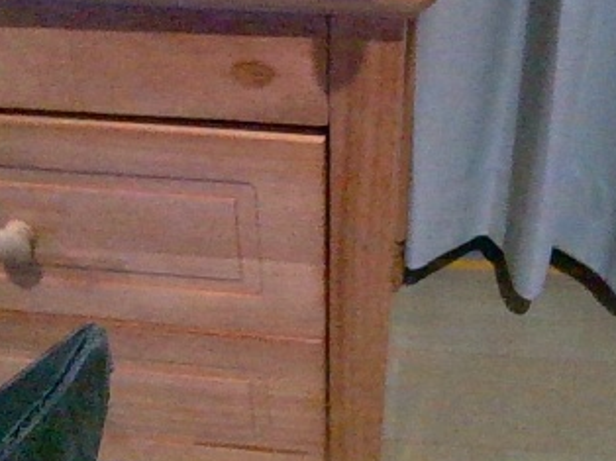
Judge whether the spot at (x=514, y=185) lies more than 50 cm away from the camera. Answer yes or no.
Yes
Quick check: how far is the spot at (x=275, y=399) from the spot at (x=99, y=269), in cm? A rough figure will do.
About 15 cm, straight-line.
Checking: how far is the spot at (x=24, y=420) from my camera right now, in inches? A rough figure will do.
3 in.
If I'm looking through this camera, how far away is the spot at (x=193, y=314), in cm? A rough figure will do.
Roughly 52 cm.
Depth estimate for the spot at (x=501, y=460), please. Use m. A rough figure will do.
I'd estimate 0.79 m.
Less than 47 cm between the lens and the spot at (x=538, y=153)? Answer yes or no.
No
